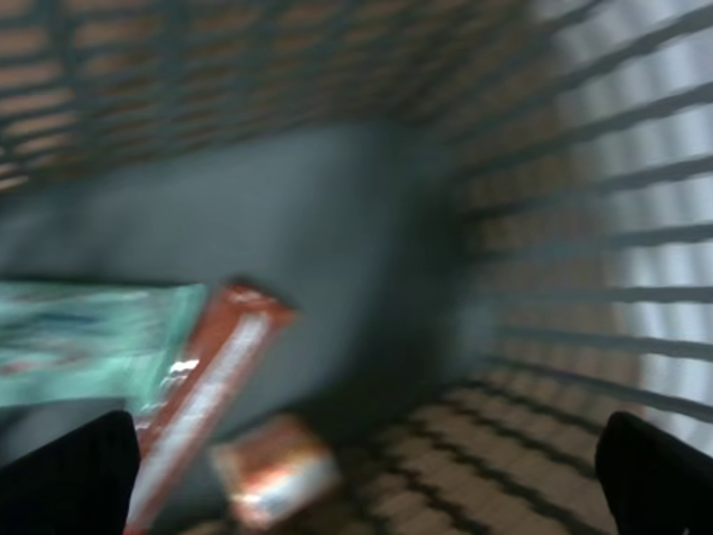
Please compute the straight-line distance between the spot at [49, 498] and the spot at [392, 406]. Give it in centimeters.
Just about 34.4 cm.

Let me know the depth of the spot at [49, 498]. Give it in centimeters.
Roughly 7.4 cm.

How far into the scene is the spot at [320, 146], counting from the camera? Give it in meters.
About 0.393 m from the camera.

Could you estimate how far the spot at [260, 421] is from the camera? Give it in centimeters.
35.4 cm, roughly.

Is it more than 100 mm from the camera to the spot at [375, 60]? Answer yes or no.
Yes

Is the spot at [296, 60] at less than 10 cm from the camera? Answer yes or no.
No

